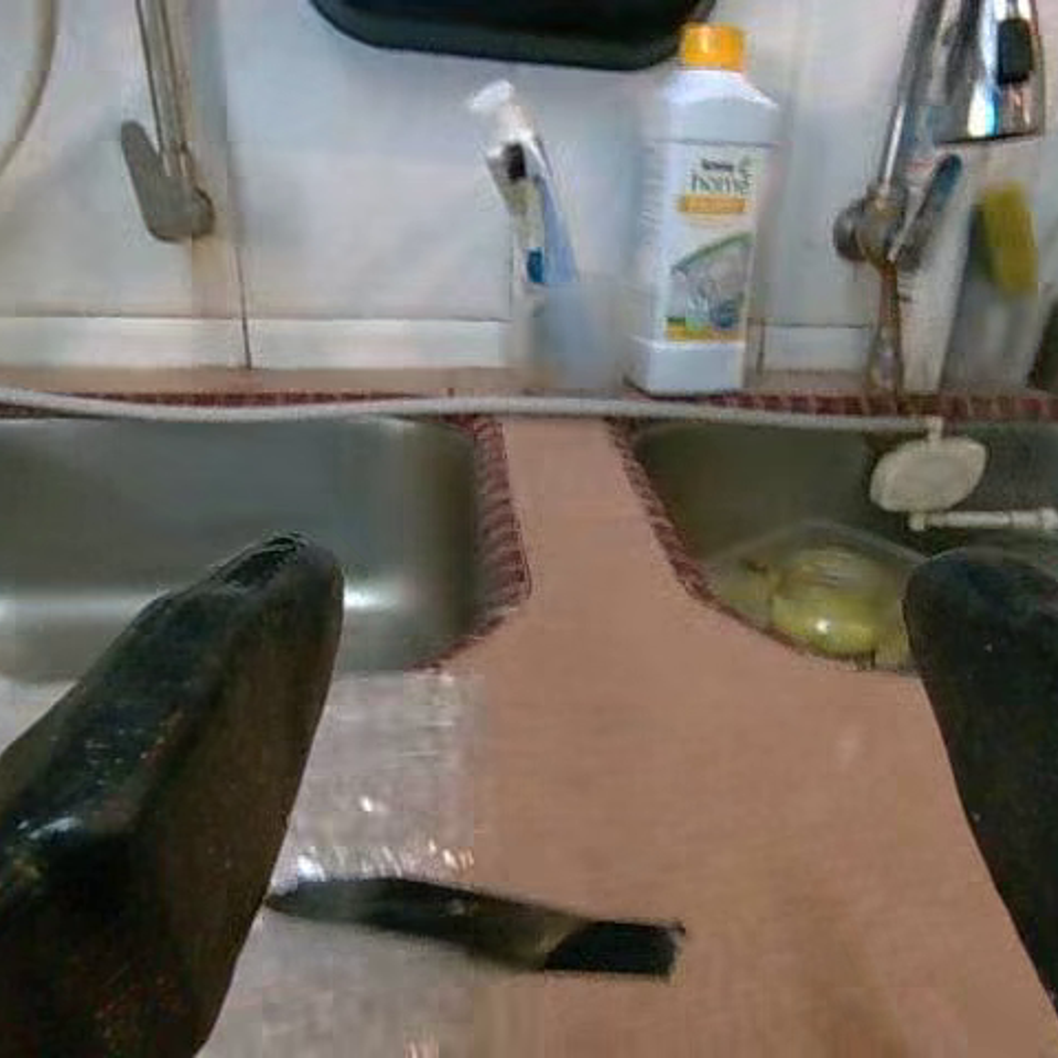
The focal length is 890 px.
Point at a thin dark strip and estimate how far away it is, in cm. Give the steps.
Position in the image: (479, 926)
Edge pixels: (468, 956), (480, 888)
Size in the image = sqrt((480 - 468)**2 + (956 - 888)**2) = 69 px
Actual size ~ 1.5 cm
Distance = focal length * actual size / size in the image = 890 * 1.5 / 69 = 19.3 cm
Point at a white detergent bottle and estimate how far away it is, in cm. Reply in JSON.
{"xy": [702, 210], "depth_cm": 54.9}
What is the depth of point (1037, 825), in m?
0.077
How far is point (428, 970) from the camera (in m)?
0.181
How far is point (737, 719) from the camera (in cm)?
27.8
